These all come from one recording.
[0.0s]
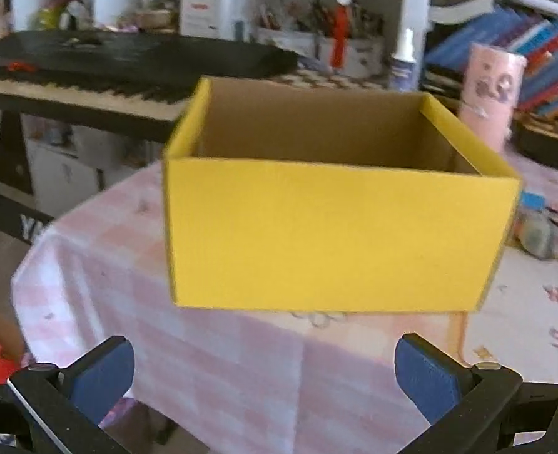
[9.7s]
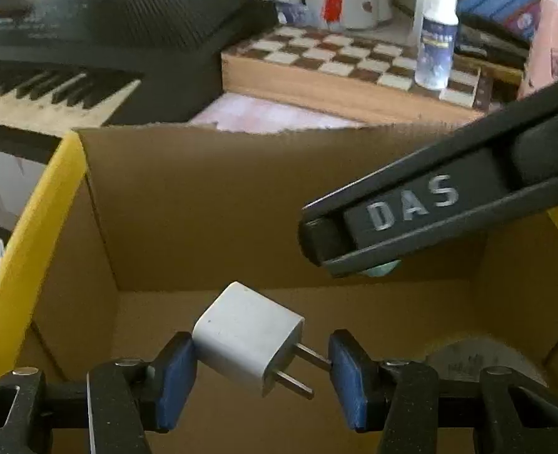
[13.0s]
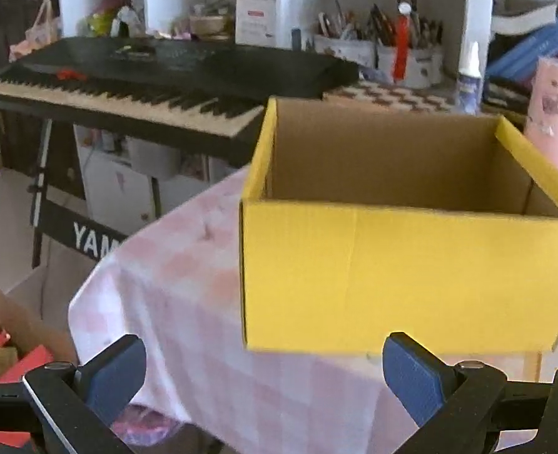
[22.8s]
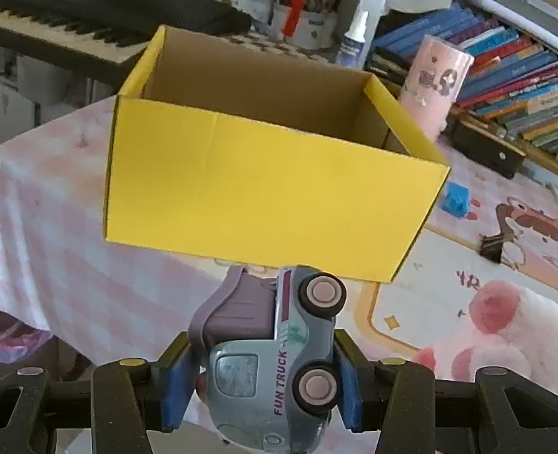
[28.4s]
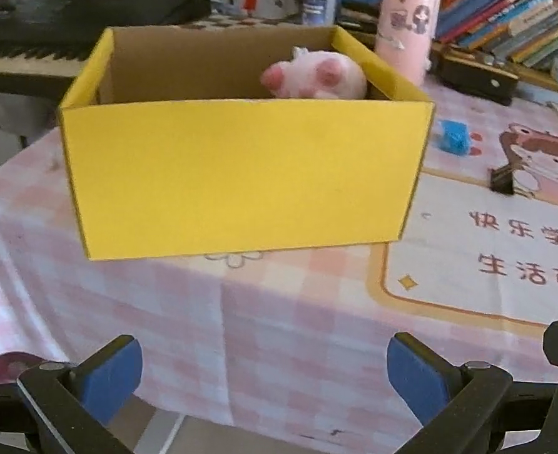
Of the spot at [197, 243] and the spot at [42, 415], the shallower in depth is the spot at [42, 415].
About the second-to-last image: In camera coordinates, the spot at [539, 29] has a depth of 677 mm.
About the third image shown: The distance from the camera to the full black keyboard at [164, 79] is 827 mm.
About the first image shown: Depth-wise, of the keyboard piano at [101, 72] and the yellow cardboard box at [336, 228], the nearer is the yellow cardboard box.
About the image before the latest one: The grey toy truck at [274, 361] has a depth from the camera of 116 mm.
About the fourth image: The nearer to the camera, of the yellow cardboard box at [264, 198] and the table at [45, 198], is the yellow cardboard box.
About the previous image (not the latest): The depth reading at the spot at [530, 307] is 165 mm.
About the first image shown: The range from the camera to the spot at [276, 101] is 452 mm.
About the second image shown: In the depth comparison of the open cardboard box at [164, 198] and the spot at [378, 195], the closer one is the spot at [378, 195].
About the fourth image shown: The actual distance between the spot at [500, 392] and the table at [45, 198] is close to 377 mm.
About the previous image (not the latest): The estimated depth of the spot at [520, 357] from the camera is 157 mm.
